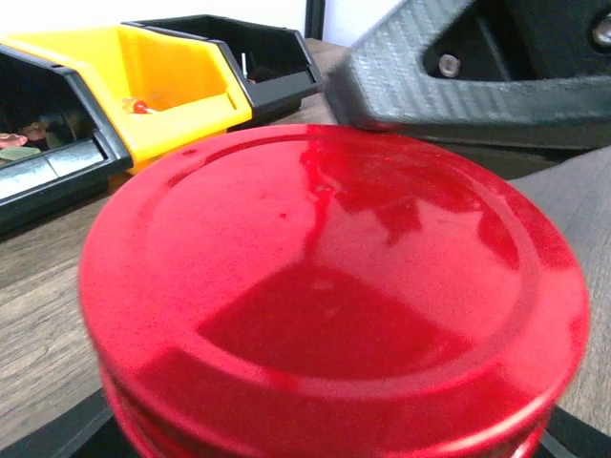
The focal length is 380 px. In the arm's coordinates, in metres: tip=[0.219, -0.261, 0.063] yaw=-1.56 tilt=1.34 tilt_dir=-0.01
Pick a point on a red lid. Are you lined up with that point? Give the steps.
Red lid: pixel (325, 305)
Where the gripper would land, going straight down: (311, 368)
Error right in the image ≈ -0.003 m
Error up in the image ≈ -0.020 m, ignoring height (the point only appears above the landing spot because of the viewpoint)
Image right, in the arm's axes = (cos(yaw), sin(yaw)) = (cos(-1.56), sin(-1.56)) = (0.011, -1.000)
Image up, in the arm's axes = (-sin(yaw), cos(yaw)) = (1.000, 0.011)
Move = error right × image right + error up × image up = -0.003 × (0.011, -1.000) + (-0.020) × (1.000, 0.011) = (-0.020, 0.003) m
Target = tip + move = (0.219, -0.261) + (-0.020, 0.003) = (0.199, -0.258) m
Distance to move = √((-0.020)² + 0.003²) = 0.02022 m
Lined up (within 0.02 m)? 0.02022 ≥ 0.02, so no
